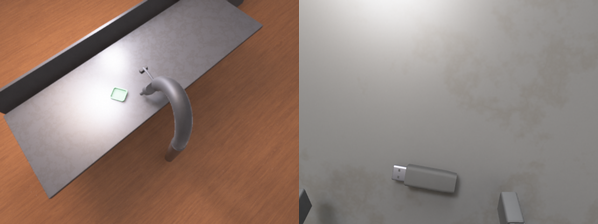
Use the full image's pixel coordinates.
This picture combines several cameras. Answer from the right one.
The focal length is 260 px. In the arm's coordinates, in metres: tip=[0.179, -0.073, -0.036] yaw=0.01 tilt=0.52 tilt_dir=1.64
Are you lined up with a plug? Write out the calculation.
Plug: at (426, 177)
Where the gripper would land: (408, 189)
Offset right in the picture ≈ 0.011 m
Offset up in the picture ≈ 0.009 m
Picture right, in the arm's axes = (cos(yaw), sin(yaw)) = (cos(0.01), sin(0.01)) = (1.000, 0.010)
Picture up, in the arm's axes = (-sin(yaw), cos(yaw)) = (-0.010, 1.000)
Move = offset right * picture right + offset up * picture up = 0.011 * (1.000, 0.010) + 0.009 * (-0.010, 1.000) = (0.011, 0.009) m
New position = tip + move = (0.179, -0.073) + (0.011, 0.009) = (0.190, -0.064) m
Length of the move = sqrt(0.011^2 + 0.009^2) = 0.014 m
Lined up (within 0.02 m)? 0.014 < 0.02, so yes
